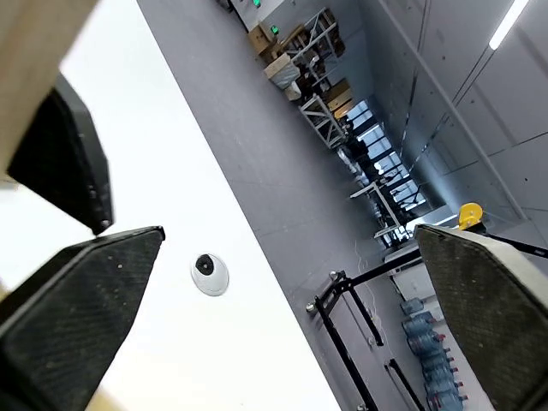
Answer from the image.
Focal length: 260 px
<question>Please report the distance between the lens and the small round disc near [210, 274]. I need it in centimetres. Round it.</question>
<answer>Approx. 31 cm.</answer>
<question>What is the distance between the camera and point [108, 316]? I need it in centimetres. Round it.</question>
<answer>Approx. 7 cm.</answer>
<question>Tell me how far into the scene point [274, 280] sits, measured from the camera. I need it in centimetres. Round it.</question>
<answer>Approx. 42 cm.</answer>
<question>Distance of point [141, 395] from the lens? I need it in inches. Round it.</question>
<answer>Approx. 8 in.</answer>
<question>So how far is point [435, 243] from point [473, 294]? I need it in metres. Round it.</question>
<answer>Approx. 0.02 m.</answer>
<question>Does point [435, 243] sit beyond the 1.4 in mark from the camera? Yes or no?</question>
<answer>Yes.</answer>
